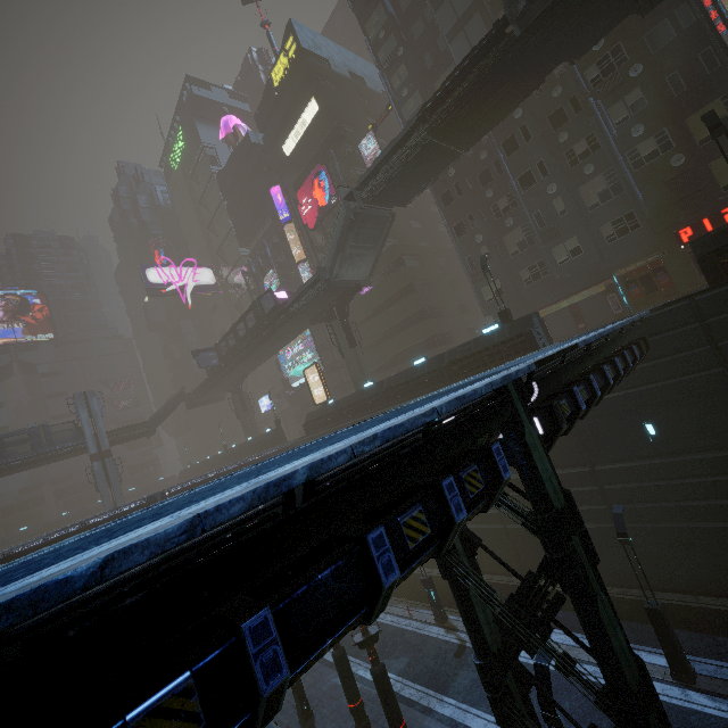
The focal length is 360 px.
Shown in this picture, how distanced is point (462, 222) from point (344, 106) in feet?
79.7

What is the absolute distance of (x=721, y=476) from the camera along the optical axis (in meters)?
14.4

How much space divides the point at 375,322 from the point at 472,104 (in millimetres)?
23042

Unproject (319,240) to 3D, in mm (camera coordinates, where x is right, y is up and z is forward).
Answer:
(-7233, 19867, 58594)

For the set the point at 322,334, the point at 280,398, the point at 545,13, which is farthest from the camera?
the point at 280,398

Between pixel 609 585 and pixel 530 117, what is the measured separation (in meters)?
29.3

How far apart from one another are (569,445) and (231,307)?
69.3 m

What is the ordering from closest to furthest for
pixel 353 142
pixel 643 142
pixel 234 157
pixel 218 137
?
pixel 643 142 → pixel 353 142 → pixel 234 157 → pixel 218 137

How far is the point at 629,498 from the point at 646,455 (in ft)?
7.32

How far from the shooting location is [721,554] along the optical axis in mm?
14914

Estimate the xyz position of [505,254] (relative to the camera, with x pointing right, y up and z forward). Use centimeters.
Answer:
(1164, 902, 2991)

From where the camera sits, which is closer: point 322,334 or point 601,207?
point 601,207

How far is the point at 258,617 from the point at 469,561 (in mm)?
6664

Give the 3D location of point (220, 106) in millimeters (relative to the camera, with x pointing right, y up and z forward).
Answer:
(-29204, 52290, 73875)

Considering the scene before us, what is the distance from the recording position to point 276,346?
4350 centimetres

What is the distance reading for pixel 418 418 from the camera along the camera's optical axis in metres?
3.67

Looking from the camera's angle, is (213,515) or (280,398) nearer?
(213,515)

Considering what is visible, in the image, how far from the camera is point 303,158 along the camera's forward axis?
45.8 meters

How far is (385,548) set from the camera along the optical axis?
3705 mm

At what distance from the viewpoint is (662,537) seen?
16062mm

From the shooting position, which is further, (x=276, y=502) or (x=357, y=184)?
(x=357, y=184)

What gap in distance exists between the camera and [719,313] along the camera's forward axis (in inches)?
536

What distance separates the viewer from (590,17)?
17609mm
